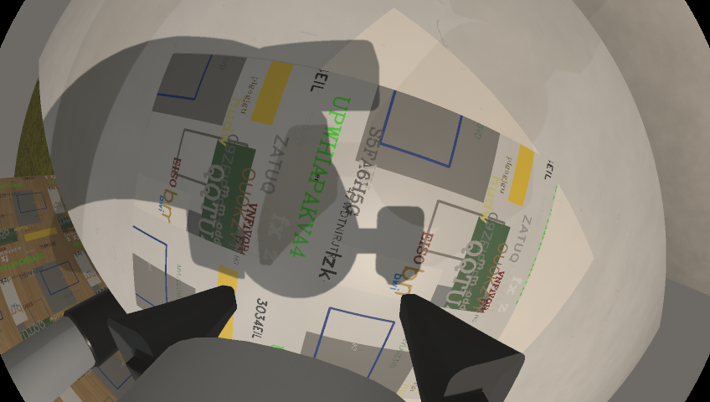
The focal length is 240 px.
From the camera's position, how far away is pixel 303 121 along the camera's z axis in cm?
12.5

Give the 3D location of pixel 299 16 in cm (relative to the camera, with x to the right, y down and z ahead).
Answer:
(-3.5, -11.7, 11.8)

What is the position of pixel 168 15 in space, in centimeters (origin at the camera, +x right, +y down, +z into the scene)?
(-15.4, -15.3, 11.3)

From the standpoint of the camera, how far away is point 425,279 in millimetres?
135

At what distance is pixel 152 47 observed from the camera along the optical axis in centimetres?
11.5

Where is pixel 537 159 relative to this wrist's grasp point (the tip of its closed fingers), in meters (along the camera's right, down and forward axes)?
(0.144, -0.080, 0.020)

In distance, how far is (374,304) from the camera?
0.136 metres

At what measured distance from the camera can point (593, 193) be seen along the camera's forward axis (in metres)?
0.134

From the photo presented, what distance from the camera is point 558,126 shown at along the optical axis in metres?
0.128

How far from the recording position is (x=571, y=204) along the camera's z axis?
13.4 centimetres

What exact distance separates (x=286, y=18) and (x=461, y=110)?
0.406ft

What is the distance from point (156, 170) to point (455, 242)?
202mm

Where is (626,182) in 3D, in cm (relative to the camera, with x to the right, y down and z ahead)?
(28.5, -2.0, 13.4)

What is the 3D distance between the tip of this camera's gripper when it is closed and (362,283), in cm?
3.6

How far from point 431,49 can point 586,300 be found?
266mm

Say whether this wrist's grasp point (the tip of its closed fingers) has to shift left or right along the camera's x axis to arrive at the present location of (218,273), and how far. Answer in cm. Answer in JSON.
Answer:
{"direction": "left", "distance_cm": 6.7}

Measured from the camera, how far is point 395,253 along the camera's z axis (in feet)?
0.437

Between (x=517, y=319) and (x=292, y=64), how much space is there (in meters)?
0.239

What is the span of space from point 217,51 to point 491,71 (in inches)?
7.13

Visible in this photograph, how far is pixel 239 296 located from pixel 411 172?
0.432 feet

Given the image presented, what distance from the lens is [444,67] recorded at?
0.404 ft
